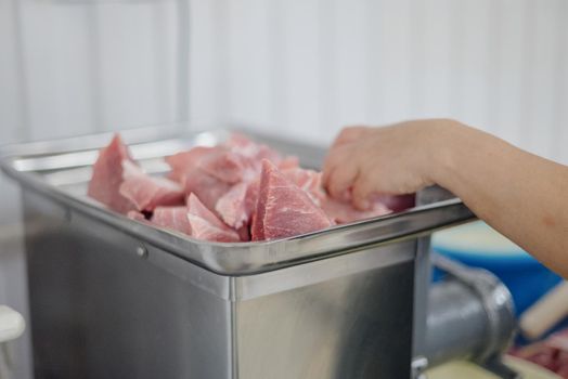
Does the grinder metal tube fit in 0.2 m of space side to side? Yes
